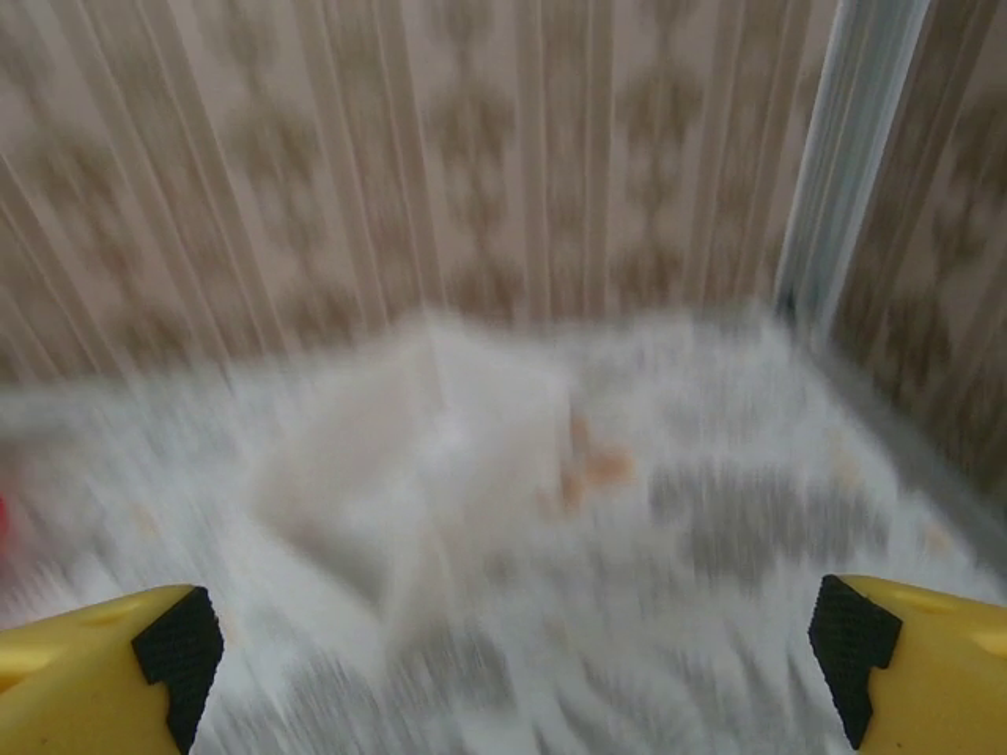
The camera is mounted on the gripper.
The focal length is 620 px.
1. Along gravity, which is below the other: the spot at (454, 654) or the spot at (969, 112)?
The spot at (454, 654) is lower.
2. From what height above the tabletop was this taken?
It's 288 mm up.
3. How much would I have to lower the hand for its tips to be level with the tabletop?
I'd estimate 203 mm.
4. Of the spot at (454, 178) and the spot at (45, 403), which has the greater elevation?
It's the spot at (454, 178).
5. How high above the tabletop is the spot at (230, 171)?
It's 150 mm up.
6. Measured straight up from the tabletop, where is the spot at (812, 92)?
Its height is 162 mm.
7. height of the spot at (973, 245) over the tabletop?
Its height is 101 mm.
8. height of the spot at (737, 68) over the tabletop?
It's 184 mm up.
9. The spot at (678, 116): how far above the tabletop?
It's 154 mm up.
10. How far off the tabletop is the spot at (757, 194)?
Its height is 85 mm.
